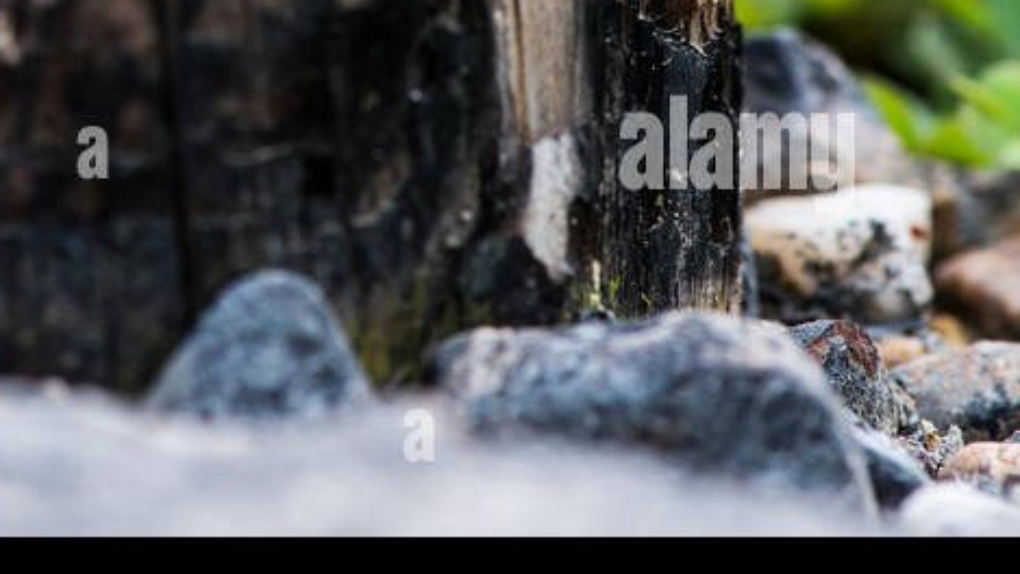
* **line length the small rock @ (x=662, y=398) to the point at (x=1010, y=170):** 5 inches.
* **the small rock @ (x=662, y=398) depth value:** 12 inches.
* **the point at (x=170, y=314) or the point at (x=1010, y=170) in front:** The point at (x=170, y=314).
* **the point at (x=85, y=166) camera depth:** 12 inches.
